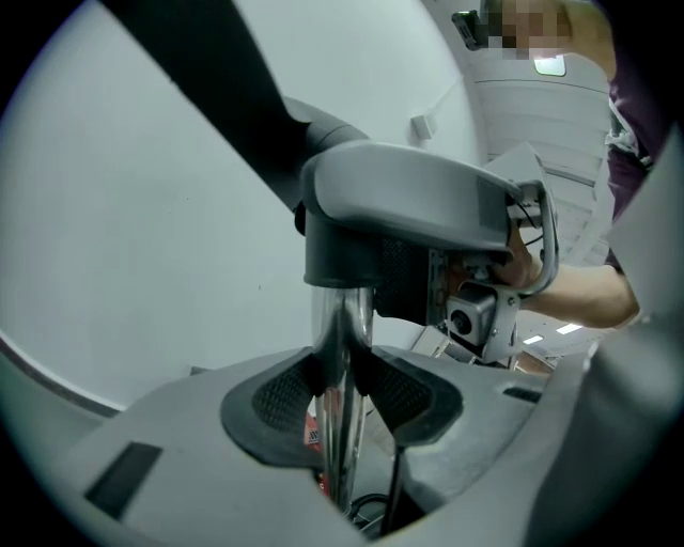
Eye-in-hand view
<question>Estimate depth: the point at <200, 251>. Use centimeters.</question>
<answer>Roughly 21.9 centimeters.</answer>
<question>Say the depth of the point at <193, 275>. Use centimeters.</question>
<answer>Roughly 22.3 centimeters.</answer>
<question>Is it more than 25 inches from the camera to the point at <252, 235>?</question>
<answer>No.</answer>
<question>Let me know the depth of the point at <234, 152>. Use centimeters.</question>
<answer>Roughly 19.5 centimeters.</answer>
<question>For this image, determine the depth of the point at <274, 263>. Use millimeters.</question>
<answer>Roughly 309 millimeters.</answer>
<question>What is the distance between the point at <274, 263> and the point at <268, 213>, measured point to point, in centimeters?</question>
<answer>Roughly 9.8 centimeters.</answer>
